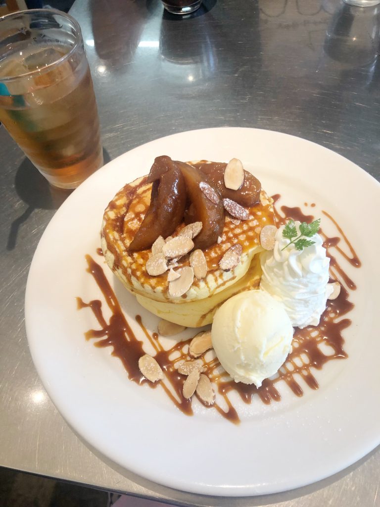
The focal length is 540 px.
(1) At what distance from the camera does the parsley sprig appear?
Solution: Looking through the camera, the parsley sprig is about 32.4cm away.
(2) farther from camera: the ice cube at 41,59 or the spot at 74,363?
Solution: As for the ice cube at 41,59 and the spot at 74,363, the farther away is the ice cube at 41,59.
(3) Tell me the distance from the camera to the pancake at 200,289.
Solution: Along the camera's viewing axis, the pancake at 200,289 is 33.0cm out.
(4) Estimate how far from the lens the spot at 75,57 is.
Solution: The spot at 75,57 lies at roughly 38.7cm from the camera.
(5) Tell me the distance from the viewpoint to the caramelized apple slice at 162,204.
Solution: The camera is separated from the caramelized apple slice at 162,204 by 32.8cm.
